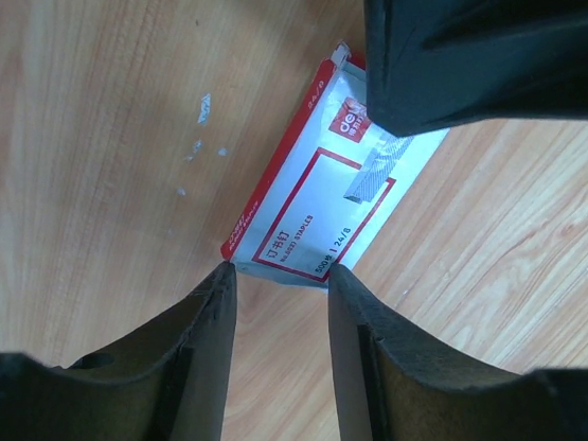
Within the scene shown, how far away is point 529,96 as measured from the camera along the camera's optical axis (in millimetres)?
86

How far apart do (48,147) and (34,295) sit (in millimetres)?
55

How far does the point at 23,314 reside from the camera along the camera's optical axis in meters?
0.155

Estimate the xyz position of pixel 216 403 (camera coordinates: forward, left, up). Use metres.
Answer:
(0.097, 0.017, -0.039)

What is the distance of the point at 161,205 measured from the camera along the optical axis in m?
0.141

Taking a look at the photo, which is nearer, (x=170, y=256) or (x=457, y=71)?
(x=457, y=71)

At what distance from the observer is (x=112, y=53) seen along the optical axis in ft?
0.384

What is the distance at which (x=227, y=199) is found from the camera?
0.144 m

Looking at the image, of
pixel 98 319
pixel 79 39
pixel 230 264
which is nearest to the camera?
pixel 79 39

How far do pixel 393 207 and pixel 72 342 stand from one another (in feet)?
0.406

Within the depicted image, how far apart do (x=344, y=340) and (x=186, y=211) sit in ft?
0.219

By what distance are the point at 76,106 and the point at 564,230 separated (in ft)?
0.554

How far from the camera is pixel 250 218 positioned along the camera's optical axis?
13.6 cm

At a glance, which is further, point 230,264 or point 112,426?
point 230,264

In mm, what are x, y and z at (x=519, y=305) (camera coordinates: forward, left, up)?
(187, -91, -35)

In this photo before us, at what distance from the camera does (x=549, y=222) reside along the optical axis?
0.545 feet

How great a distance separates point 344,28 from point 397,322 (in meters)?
0.078

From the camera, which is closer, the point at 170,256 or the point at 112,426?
the point at 112,426

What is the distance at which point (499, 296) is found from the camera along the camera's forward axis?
0.183 meters

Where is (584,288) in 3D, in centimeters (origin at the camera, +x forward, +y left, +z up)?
(18.7, -11.8, -2.8)

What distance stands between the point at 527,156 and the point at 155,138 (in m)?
0.118

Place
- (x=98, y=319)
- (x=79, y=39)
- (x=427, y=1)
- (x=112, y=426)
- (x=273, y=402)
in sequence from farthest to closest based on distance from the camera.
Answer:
(x=273, y=402) → (x=98, y=319) → (x=79, y=39) → (x=427, y=1) → (x=112, y=426)

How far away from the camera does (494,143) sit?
14.7 cm
